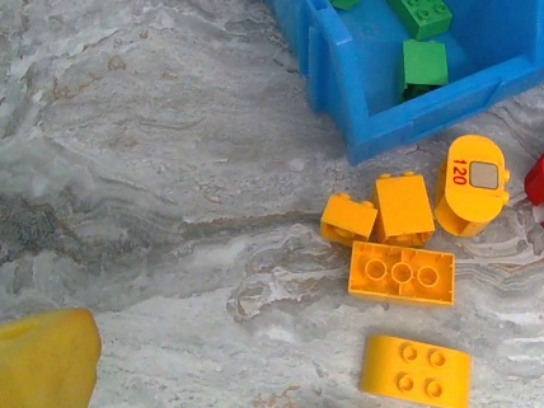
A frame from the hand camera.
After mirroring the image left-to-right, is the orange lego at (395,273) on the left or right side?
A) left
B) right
A
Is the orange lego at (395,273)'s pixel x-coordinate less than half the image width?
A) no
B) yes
A
